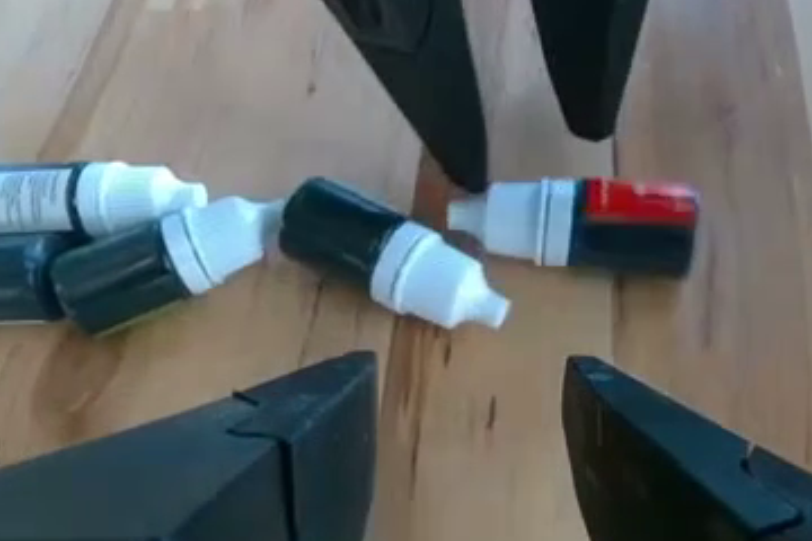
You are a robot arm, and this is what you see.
Keeping the dark bottle @ (373, 246) where it is, which way must the red-labelled bottle @ (601, 224) be moved to reach it, right or left?
A) right
B) left
B) left
Does the dark bottle @ (373, 246) span less than 3 cm in width?
A) No
B) Yes
B) Yes
